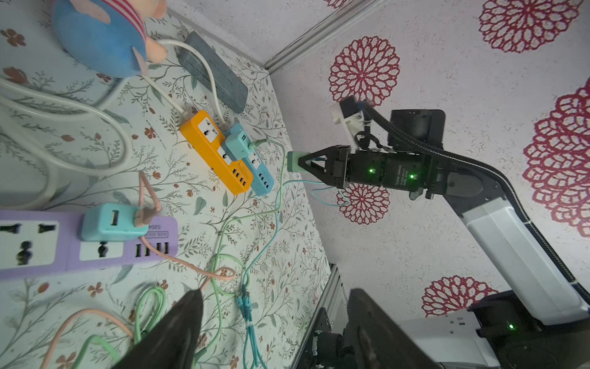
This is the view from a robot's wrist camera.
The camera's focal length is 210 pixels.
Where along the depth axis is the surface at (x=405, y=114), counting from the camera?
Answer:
About 31.6 cm.
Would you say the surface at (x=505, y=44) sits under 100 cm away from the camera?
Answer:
Yes.
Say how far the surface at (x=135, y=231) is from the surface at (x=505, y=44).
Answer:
About 83.1 cm.
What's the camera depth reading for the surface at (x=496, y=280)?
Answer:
About 56.5 cm.
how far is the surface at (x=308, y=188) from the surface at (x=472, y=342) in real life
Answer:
About 53.6 cm.
